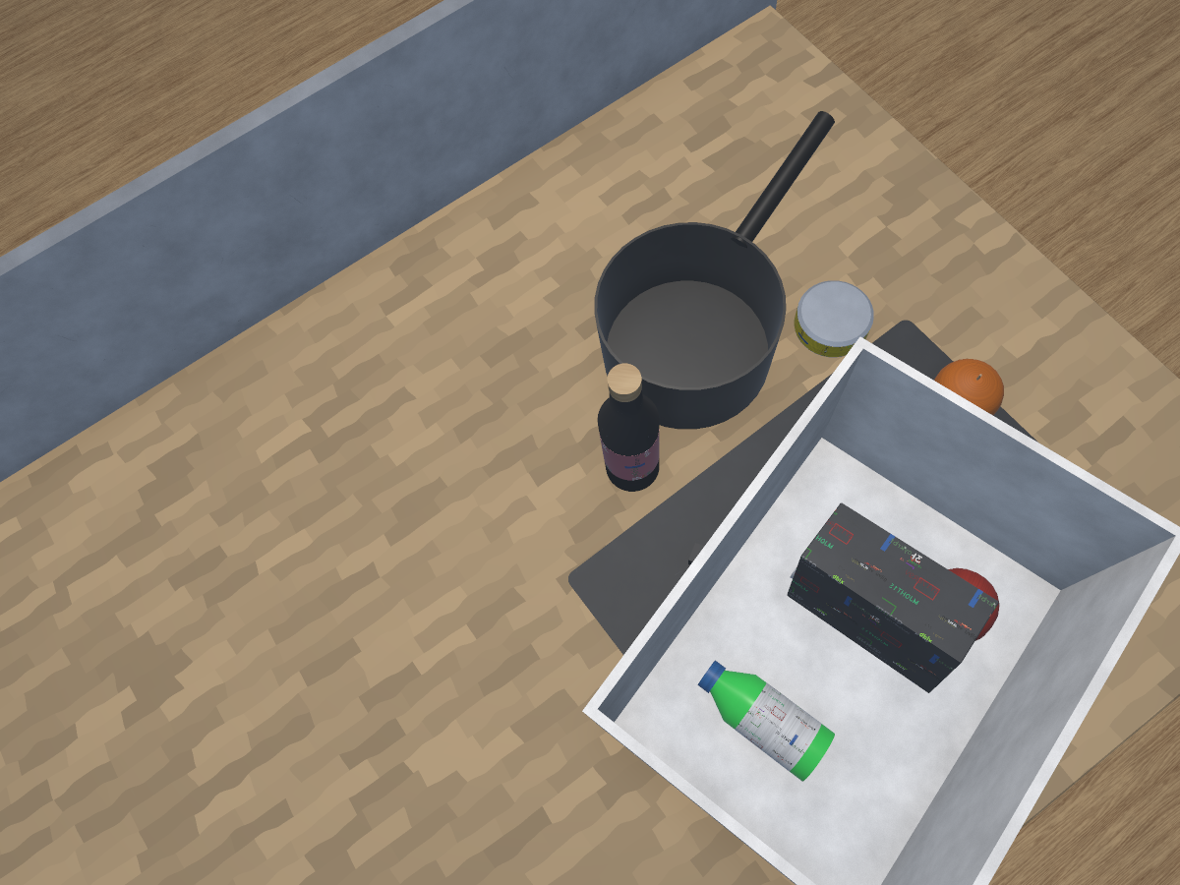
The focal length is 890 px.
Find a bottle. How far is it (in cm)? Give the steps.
Pixel: (768, 719)
Edges: (705, 672), (820, 758)
Size in pixels = √((820 − 705)² + (758 − 672)²) = 144 px
True size ≈ 12.8 cm
Distance from the camera = focal length × true size ÷ size in pixels = 890 × 12.8 ÷ 144 = 79.1 cm
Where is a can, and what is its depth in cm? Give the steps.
Pixel: (833, 318)
Edges: (819, 354), (847, 283)
Size in pixels = √((847 − 819)² + (354 − 283)²) = 76 px
True size ≈ 9.0 cm
Distance from the camera = focal length × true size ÷ size in pixels = 890 × 9.0 ÷ 76 = 105.4 cm
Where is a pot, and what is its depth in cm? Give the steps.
Pixel: (700, 307)
Edges: (631, 240), (780, 278)
Size in pixels = √((780 − 631)² + (278 − 240)²) = 154 px
True size ≈ 16.6 cm
Distance from the camera = focal length × true size ÷ size in pixels = 890 × 16.6 ÷ 154 = 95.9 cm
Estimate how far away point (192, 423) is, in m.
1.050
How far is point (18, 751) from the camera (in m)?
0.928
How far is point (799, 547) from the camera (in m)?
0.938
